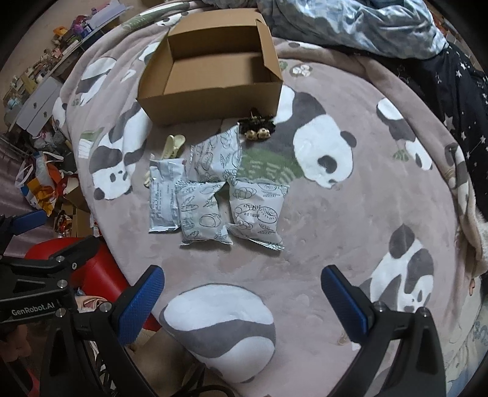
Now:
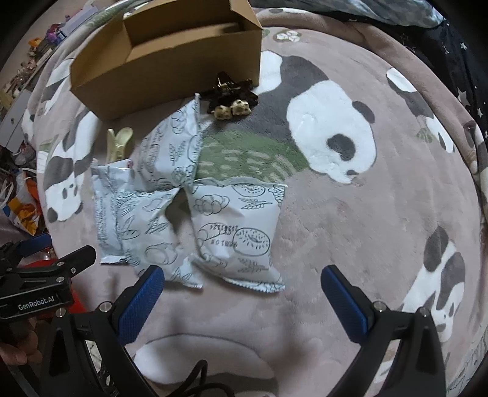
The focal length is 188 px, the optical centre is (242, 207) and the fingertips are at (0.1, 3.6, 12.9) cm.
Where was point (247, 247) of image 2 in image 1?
[265, 217]
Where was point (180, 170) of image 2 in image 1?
[228, 171]
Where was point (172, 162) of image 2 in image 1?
[222, 165]
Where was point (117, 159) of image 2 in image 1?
[170, 156]
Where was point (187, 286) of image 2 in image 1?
[223, 243]
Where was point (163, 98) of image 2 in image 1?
[207, 116]
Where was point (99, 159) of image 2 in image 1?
[154, 154]
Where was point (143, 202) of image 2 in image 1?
[198, 188]
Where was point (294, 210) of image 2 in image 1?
[292, 201]
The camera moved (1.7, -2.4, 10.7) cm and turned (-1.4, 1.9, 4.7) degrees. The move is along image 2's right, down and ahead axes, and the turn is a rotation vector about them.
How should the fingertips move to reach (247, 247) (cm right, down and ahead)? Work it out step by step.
Same point in image 1: (265, 217)
Lens distortion: small
Without the rotation = (265, 217) rotated by (1.4, -1.9, -4.7) degrees = (259, 211)
Parallax in y = 211 - 247 = -36 px
Pixels from centre = 211 - 207 = 4 px
Depth = (focal length * move down - pixels from centre * move ahead) / parallax = (188 * (-2.4) - 4 * 10.7) / (-36) = (-451.2 - 42.8) / (-36) = -494 / (-36) = 13.7 cm
Right of the camera = (x - centre x) * depth / focal length = (247 - 242) * 13.7 / 188 = 0.4 cm
Down from the camera = (y - centre y) * depth / focal length = (247 - 207) * 13.7 / 188 = 2.9 cm
From the fingertips = (right, down, depth) - fingertips = (0.4, 2.9, 13.7) - (0.1, 3.6, 12.9) = (0.3, -0.7, 0.8) cm
Between the fingers? maybe
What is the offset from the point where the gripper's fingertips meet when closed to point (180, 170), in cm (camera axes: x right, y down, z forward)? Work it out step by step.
Same point in image 1: (228, 171)
Lens distortion: too large to triangulate
Depth ~ 15.7 cm
Right of the camera ~ -5.5 cm
Down from the camera ~ -3.3 cm
From the fingertips = (right, down, depth) - fingertips = (-5.5, -3.3, 15.7) - (0.1, 3.6, 12.9) = (-5.6, -6.9, 2.8) cm
Between the fingers? no
